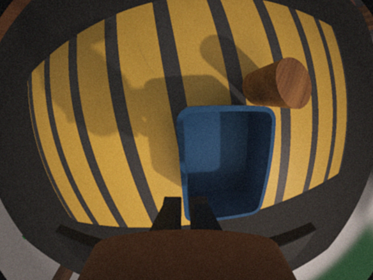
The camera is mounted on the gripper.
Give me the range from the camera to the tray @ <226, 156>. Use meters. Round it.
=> 0.13m
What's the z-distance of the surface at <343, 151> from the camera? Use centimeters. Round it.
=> 13cm
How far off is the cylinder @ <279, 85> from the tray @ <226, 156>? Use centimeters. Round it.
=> 8cm
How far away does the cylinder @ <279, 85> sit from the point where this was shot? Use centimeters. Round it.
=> 7cm
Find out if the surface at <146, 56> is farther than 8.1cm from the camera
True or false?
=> True
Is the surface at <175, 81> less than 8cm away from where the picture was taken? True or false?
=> False
